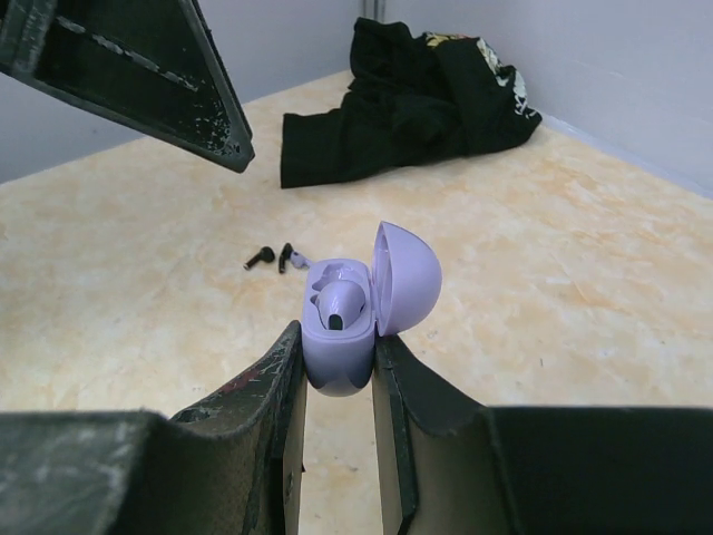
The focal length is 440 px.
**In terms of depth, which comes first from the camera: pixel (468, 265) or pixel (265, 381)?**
Pixel (265, 381).

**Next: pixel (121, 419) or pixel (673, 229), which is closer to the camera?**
Pixel (121, 419).

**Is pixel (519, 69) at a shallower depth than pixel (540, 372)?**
No.

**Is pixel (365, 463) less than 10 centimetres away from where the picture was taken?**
No.

